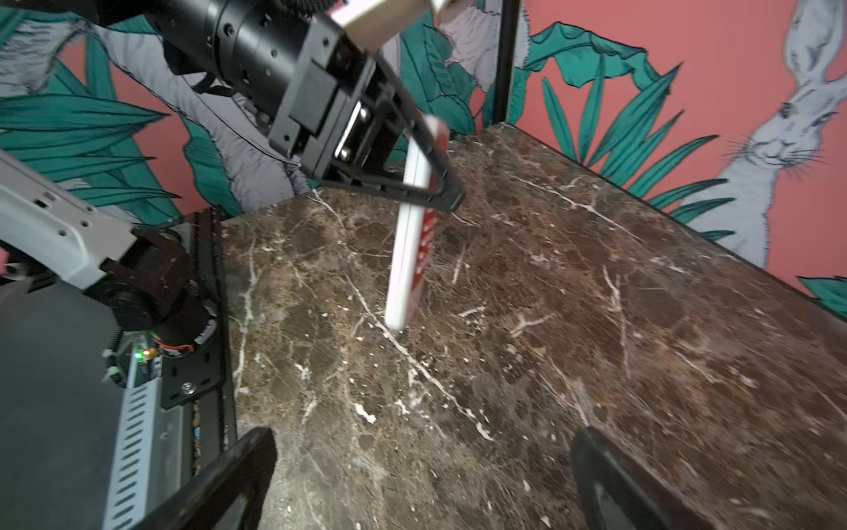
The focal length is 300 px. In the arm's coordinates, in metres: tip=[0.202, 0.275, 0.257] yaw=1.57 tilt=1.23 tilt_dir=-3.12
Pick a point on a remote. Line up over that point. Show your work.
Remote: at (410, 256)
Where the gripper would land: below the image
Gap right in the image ≈ -0.006 m
Gap up in the image ≈ 0.113 m
Image right, in the arm's axes = (cos(yaw), sin(yaw)) = (cos(1.57), sin(1.57)) = (0.001, 1.000)
Image up, in the arm's axes = (-sin(yaw), cos(yaw)) = (-1.000, 0.001)
Move = gap right × image right + gap up × image up = -0.006 × (0.001, 1.000) + 0.113 × (-1.000, 0.001) = (-0.113, -0.006) m
New position = tip + move = (0.202, 0.275) + (-0.113, -0.006) = (0.089, 0.269) m
Distance to move = √((-0.113)² + (-0.006)²) = 0.113 m
Lined up already (within 0.02 m)? 0.113 ≥ 0.02, so no
